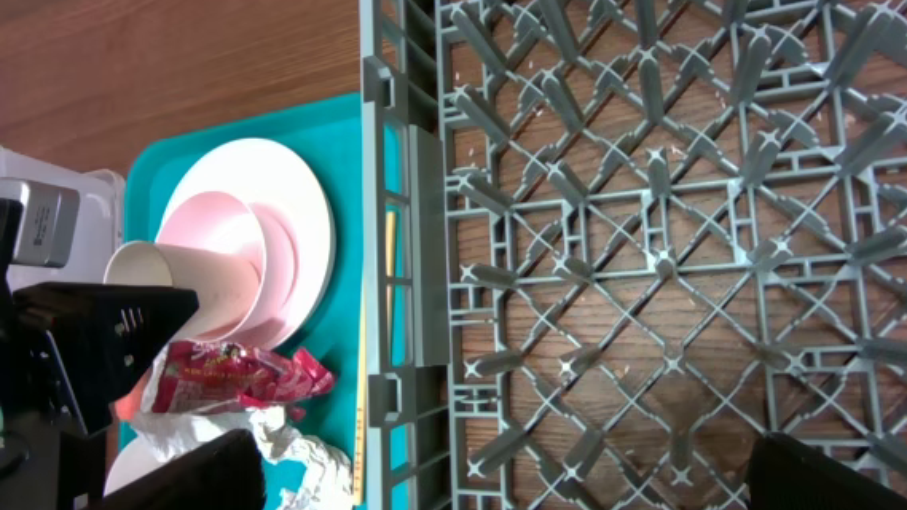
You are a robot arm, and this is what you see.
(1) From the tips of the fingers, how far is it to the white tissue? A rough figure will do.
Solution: around 381 mm
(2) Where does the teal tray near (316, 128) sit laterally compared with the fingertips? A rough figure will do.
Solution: 164 mm left
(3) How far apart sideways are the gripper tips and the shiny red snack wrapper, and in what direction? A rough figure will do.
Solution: 221 mm left
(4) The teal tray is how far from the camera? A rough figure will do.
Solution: around 441 mm
